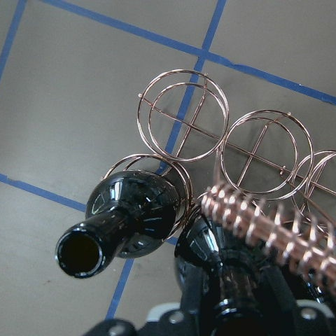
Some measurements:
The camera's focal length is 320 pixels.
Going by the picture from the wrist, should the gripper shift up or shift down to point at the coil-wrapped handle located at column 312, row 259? up
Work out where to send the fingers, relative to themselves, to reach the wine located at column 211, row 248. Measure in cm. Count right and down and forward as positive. -1.1, -0.7, 3.7
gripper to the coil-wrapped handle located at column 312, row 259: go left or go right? right
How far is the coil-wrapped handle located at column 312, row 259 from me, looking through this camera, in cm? 16.1
